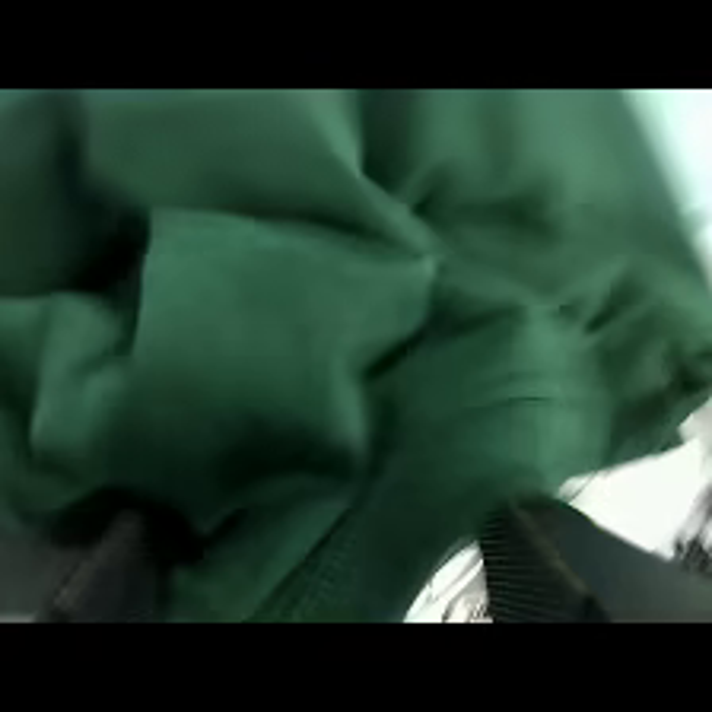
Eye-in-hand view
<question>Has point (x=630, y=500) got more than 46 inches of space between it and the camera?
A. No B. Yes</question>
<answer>A</answer>
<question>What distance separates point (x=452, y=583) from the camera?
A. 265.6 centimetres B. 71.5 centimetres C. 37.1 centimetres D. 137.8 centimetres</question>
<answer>C</answer>
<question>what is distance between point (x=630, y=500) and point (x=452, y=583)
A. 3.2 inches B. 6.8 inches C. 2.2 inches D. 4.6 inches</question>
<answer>B</answer>
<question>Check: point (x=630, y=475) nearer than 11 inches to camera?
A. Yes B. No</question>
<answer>B</answer>
